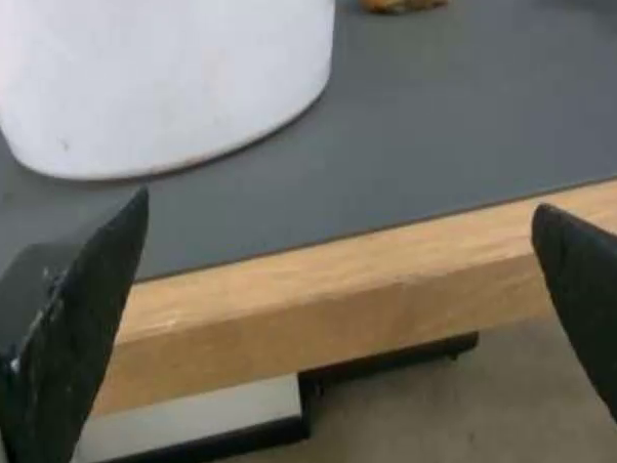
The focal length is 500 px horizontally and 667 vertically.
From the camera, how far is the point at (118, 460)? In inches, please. That's 41.9 in.
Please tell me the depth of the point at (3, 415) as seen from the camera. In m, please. The point at (3, 415) sits about 0.074 m away.
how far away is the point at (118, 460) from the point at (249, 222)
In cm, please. Looks like 102.3 cm.
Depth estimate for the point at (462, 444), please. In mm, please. Its depth is about 1024 mm.
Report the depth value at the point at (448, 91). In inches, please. The camera is 10.4 in from the point at (448, 91).
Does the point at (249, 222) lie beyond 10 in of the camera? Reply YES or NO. NO
